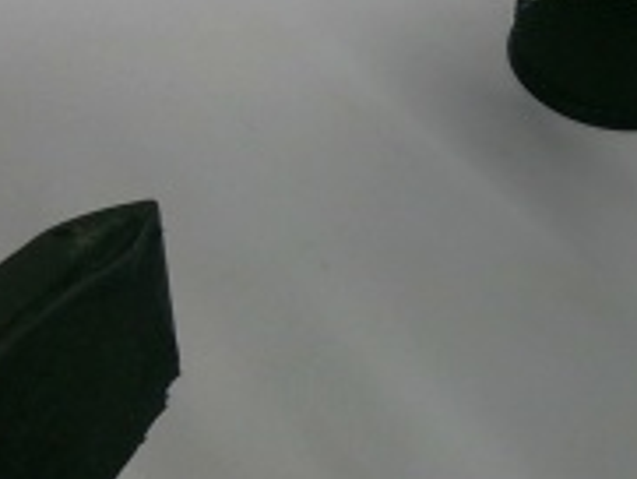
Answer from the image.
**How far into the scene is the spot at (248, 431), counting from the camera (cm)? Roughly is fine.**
It's roughly 21 cm from the lens.

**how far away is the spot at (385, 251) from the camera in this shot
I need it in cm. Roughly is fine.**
Its depth is about 24 cm.

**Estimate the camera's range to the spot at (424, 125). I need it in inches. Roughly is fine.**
Estimated at 11 in.

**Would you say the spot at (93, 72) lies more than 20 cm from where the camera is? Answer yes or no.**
Yes

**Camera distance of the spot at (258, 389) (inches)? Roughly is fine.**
8 in from the camera.

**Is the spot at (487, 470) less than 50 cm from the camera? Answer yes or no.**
Yes

